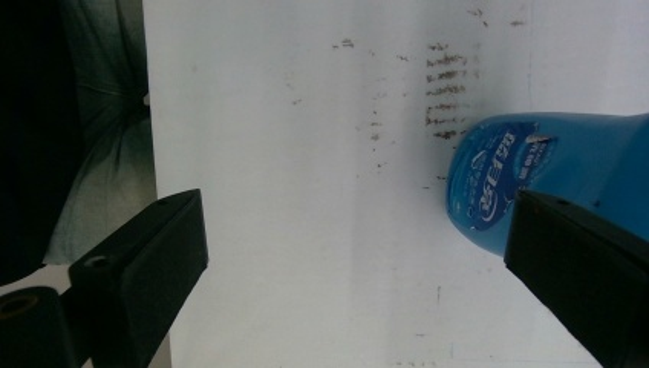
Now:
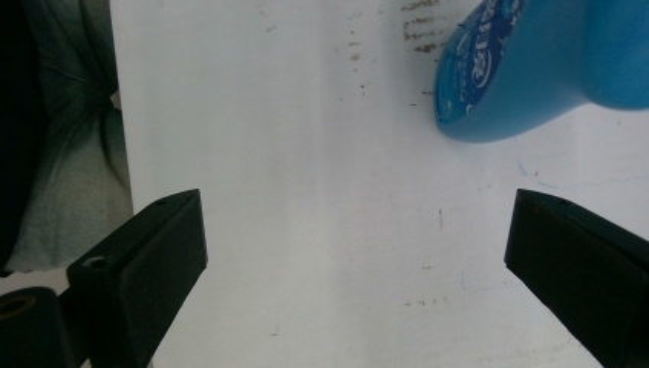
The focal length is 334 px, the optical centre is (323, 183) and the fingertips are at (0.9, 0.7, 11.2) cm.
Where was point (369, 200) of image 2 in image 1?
[373, 270]
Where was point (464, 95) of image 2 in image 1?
[471, 213]
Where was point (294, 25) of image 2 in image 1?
[319, 100]
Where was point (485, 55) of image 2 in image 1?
[493, 195]
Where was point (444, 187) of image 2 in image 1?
[446, 267]
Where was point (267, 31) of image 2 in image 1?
[292, 104]
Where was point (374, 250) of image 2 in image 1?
[373, 314]
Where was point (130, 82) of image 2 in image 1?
[163, 141]
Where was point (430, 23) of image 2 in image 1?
[454, 110]
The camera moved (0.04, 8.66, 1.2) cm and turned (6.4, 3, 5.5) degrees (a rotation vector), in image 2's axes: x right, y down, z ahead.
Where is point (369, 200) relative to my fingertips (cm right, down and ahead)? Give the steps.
Same point in image 1: (373, 270)
Lens distortion: small
With the camera's turn undone = (373, 270) rotated by (-6.4, -3, -5.5) degrees = (367, 306)
Disparity in y = 306 - 200 = 106 px
Pixels from centre = 306 - 183 = 123 px
Depth = (focal length * move down - pixels from centre * move ahead) / disparity = (334 * 8.66 - 123 * 1.2) / 106 = (2892.44 - 147.6) / 106 = 2744.84 / 106 = 25.9 cm
Right of the camera = (x - centre x) * depth / focal length = (369 - 323) * 25.9 / 334 = 3.6 cm
Down from the camera = (y - centre y) * depth / focal length = (200 - 183) * 25.9 / 334 = 1.3 cm
Offset = (right, down, depth) - fingertips = (3.6, 1.3, 25.9) - (0.9, 0.7, 11.2) = (2.7, 0.6, 14.7) cm
Between the fingers? no
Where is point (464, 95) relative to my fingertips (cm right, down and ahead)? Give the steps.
Same point in image 1: (471, 213)
Lens distortion: small
With the camera's turn undone = (471, 213) rotated by (-6.4, -3, -5.5) degrees = (456, 237)
Disparity in y = 237 - 95 = 142 px
Pixels from centre = 237 - 183 = 54 px
Depth = (focal length * move down - pixels from centre * move ahead) / disparity = (334 * 8.66 - 54 * 1.2) / 142 = (2892.44 - 64.8) / 142 = 2827.64 / 142 = 19.9 cm
Right of the camera = (x - centre x) * depth / focal length = (464 - 323) * 19.9 / 334 = 8.4 cm
Down from the camera = (y - centre y) * depth / focal length = (95 - 183) * 19.9 / 334 = -5.2 cm
Offset = (right, down, depth) - fingertips = (8.4, -5.2, 19.9) - (0.9, 0.7, 11.2) = (7.5, -5.9, 8.7) cm
Between the fingers? no
